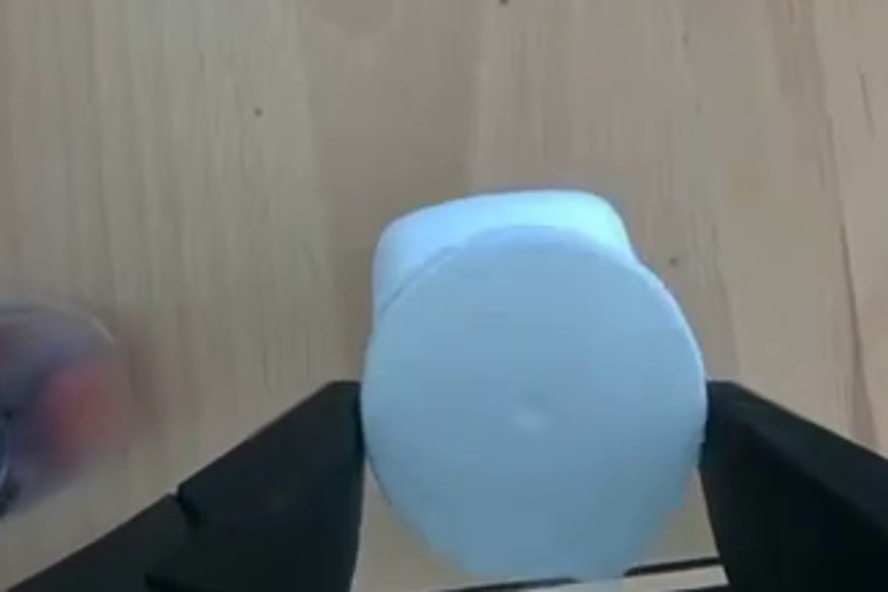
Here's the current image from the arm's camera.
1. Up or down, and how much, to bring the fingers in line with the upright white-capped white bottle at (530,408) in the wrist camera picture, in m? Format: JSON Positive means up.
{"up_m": 0.007}
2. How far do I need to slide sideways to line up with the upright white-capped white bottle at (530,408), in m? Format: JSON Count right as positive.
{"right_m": -0.003}
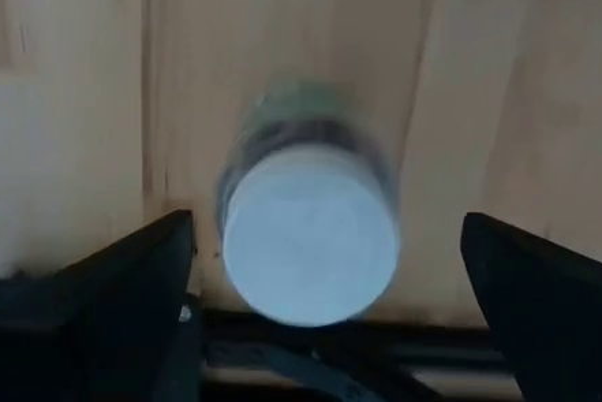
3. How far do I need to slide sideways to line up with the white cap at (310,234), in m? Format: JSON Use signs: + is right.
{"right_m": -0.006}
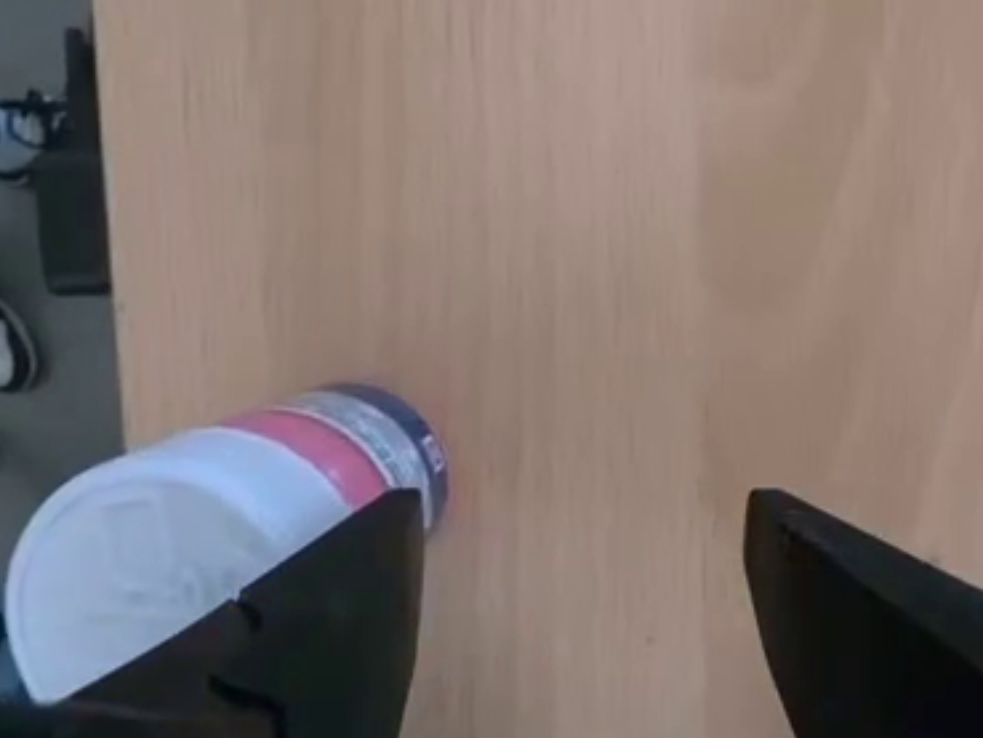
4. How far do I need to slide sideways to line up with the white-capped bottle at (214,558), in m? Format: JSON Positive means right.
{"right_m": -0.042}
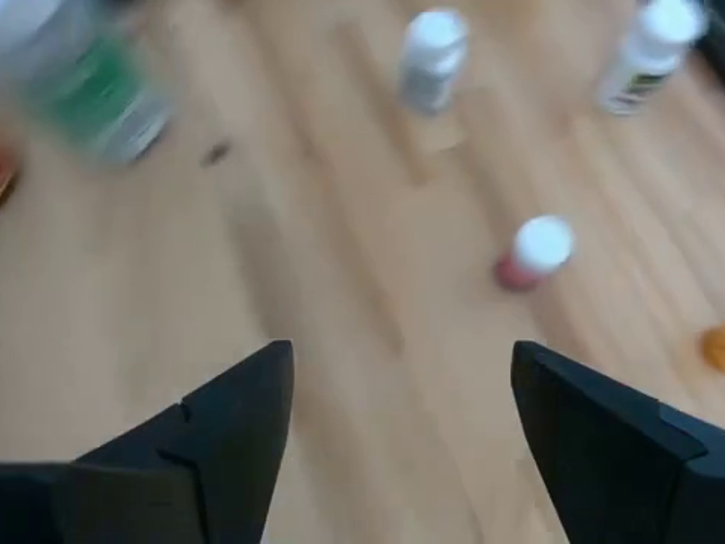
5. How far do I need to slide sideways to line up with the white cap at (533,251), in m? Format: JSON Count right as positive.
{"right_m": 0.111}
